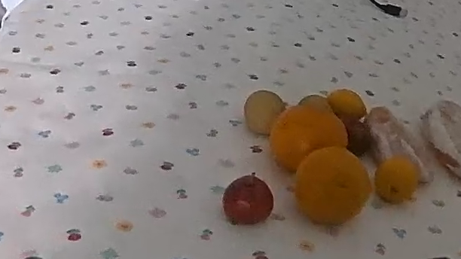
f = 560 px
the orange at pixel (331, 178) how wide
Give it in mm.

39 millimeters

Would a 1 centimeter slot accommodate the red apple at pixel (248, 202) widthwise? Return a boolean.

False

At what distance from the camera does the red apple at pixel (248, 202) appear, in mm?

275 millimeters

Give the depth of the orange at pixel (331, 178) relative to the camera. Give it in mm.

275 millimeters

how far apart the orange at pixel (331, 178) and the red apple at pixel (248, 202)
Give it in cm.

4.3 centimeters

